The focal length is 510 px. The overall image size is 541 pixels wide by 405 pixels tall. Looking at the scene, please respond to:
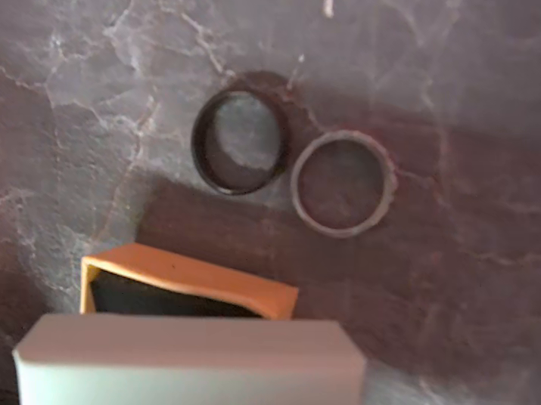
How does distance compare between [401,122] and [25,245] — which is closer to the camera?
[401,122]

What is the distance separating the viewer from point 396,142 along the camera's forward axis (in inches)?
4.84

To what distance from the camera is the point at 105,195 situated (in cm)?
13.9

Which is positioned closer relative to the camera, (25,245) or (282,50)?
(282,50)

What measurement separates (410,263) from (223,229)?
0.147 feet

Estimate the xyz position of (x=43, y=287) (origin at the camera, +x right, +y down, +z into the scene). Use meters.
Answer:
(-0.071, 0.024, 0.147)

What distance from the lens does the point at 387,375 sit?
0.127m

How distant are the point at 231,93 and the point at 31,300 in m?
0.086

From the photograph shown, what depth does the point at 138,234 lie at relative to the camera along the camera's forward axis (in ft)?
0.455

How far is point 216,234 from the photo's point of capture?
134 mm

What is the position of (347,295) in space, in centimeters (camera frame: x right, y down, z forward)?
(1.8, 2.1, 12.8)

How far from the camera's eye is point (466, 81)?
11.9 cm

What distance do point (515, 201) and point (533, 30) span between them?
0.101 ft

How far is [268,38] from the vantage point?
0.416ft

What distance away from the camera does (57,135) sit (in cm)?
14.1

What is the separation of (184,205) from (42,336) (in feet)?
0.217

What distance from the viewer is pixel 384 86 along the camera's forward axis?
0.402ft

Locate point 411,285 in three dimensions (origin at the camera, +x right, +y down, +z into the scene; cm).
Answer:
(3.1, 1.9, 12.5)

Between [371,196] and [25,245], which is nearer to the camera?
[371,196]

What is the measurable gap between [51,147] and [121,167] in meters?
0.024

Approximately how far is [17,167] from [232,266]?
0.071 meters
